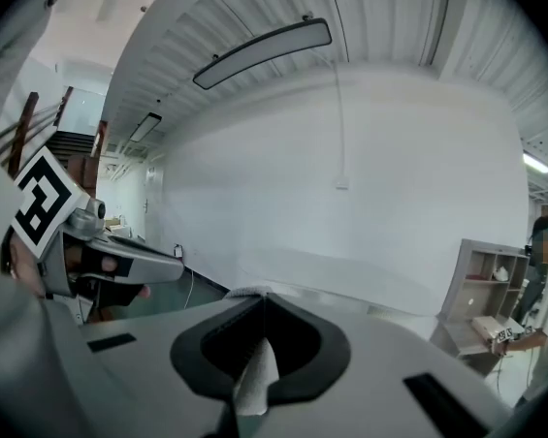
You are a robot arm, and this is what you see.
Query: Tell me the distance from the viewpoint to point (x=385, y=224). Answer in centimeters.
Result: roughly 92.6 centimeters
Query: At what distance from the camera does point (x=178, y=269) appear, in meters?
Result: roughly 0.142 meters
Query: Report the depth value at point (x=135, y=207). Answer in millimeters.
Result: roughly 3149 millimeters
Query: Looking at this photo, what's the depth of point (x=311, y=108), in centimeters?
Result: roughly 112.7 centimeters
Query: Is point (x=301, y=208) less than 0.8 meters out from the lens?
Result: no
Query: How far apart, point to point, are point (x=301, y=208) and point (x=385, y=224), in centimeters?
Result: roughly 65.6 centimeters
